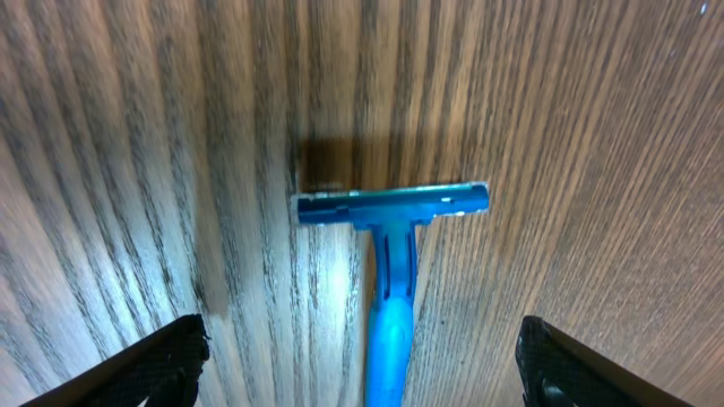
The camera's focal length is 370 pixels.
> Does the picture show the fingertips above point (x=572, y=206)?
No
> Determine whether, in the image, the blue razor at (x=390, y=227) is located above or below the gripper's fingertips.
Above
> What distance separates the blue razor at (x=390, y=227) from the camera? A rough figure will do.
About 8 cm
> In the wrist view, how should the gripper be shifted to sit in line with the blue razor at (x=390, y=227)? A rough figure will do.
Right 1 cm, up 3 cm
